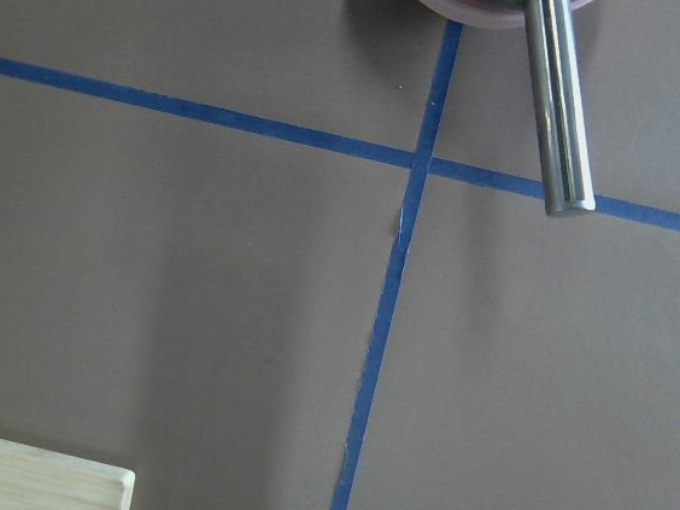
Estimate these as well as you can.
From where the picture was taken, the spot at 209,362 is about 0.347 m away.
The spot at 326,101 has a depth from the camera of 0.335 m.
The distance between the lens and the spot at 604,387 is 0.336 m.
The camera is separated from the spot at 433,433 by 0.343 m.
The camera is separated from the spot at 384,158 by 0.335 m.
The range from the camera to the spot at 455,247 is 0.336 m.
